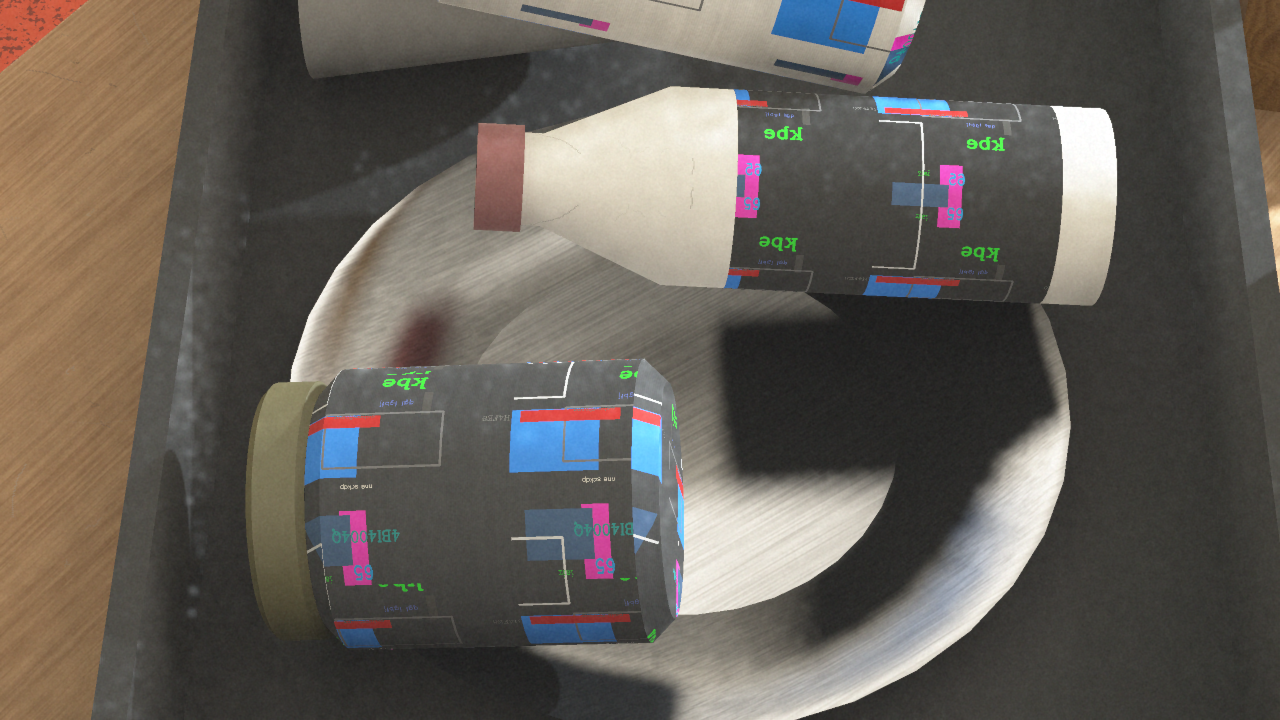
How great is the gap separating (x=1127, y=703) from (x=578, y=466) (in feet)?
0.57

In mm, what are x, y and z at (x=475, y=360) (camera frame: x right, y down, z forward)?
(-48, 0, 893)

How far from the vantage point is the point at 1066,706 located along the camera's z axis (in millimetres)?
825

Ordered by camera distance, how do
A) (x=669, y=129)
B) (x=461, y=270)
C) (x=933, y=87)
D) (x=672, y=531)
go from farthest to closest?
(x=933, y=87) > (x=461, y=270) > (x=669, y=129) > (x=672, y=531)

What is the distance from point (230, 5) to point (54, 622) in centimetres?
18.5

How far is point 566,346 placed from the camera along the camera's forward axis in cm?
89.6

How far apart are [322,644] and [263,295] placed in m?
0.12

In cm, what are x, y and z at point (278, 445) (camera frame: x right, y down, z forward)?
(-9.1, 2.1, 77.1)

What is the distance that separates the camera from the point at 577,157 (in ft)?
2.78

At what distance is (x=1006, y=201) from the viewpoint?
842 mm

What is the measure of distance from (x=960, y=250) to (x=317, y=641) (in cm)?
20.6

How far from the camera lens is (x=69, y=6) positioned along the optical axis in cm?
214.8

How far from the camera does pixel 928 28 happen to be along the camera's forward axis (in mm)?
980

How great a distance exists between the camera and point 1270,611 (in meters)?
0.78

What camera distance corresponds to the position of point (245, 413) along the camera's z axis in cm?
88.7

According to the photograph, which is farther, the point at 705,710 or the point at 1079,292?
the point at 1079,292

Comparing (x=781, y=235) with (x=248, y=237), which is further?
(x=248, y=237)
